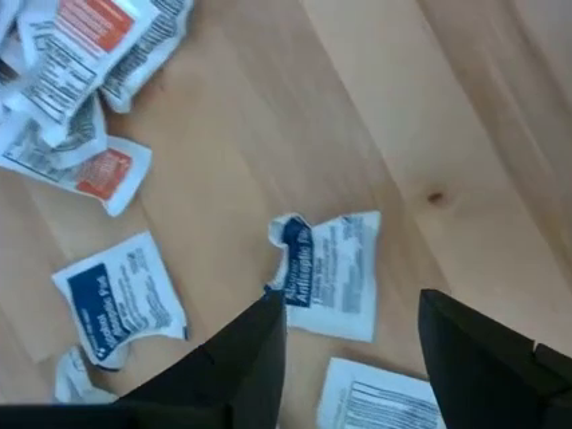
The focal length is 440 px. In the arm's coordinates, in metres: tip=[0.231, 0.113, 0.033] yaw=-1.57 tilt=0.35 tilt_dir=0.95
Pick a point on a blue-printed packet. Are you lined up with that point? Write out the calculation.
Blue-printed packet: pixel (330, 276)
Going straight down, the gripper lands at: (387, 272)
Gap right in the image ≈ -0.019 m
Gap up in the image ≈ -0.002 m
Image right, in the arm's axes = (cos(yaw), sin(yaw)) = (cos(-1.57), sin(-1.57)) = (0.001, -1.000)
Image up, in the arm's axes = (-sin(yaw), cos(yaw)) = (1.000, 0.001)
Move = gap right · image right + gap up · image up = -0.019 · (0.001, -1.000) + (-0.002) · (1.000, 0.001) = (-0.002, 0.019) m
Goal = tip + move = (0.231, 0.113) + (-0.002, 0.019) = (0.229, 0.132) m
Length of the move = √((-0.002)² + 0.019²) = 0.019 m
Lined up (within 0.02 m)? 0.019 < 0.02, so yes
